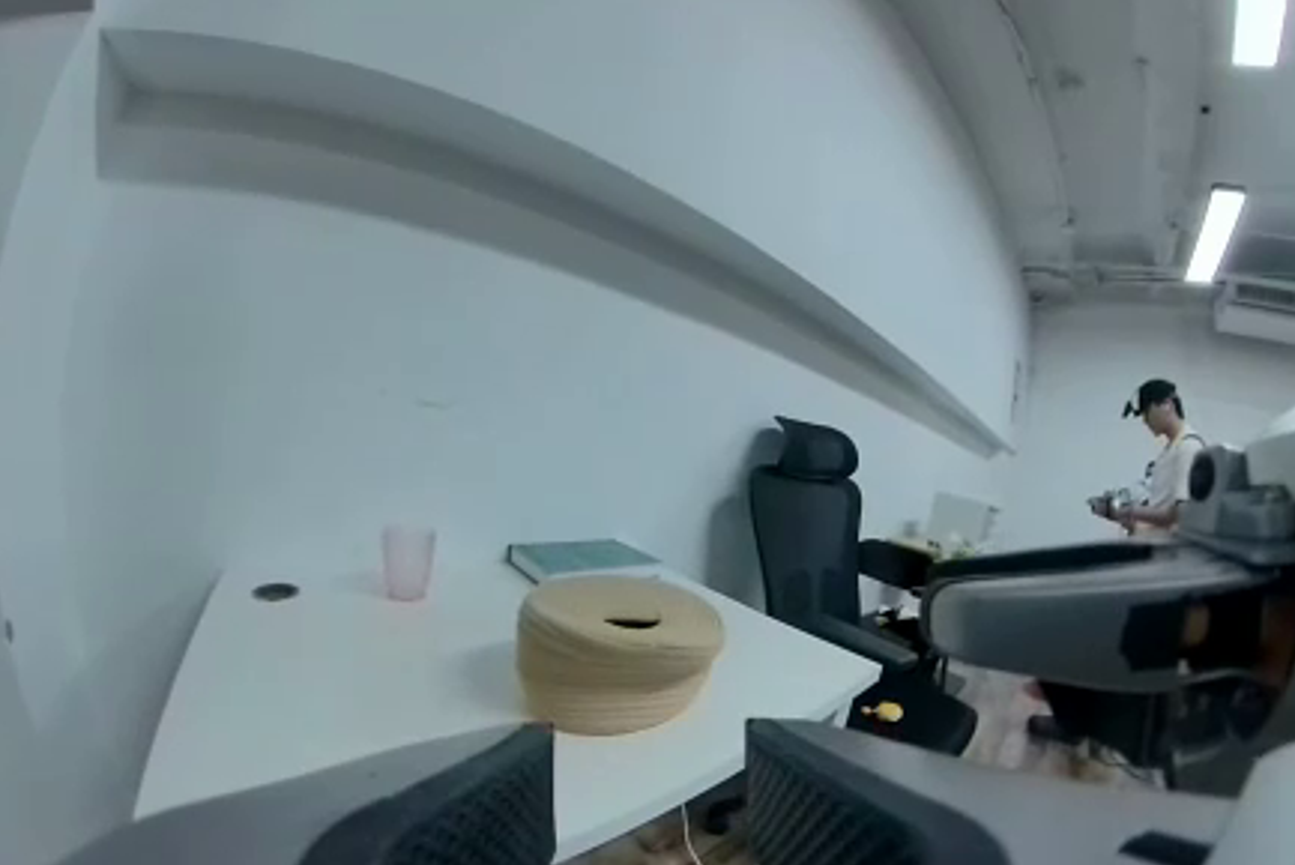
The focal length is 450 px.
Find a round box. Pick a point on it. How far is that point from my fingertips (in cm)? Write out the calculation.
Where the fingertips would meet: at (678, 700), depth ≈ 11.0 cm
Round box: at (617, 648), depth ≈ 37.7 cm
Ahead = object depth - fingertip depth = 37.7 - 11.0 = 26.7 cm
Right of the fingertips ≈ -3.3 cm
Down from the fingertips ≈ 8.1 cm
Distance = √(ahead² + right² + down²) = √(26.7² + (-3.3)² + 8.1²) = 28.1 cm
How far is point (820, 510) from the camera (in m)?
1.246
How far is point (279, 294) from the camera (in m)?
0.528
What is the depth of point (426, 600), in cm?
60.9
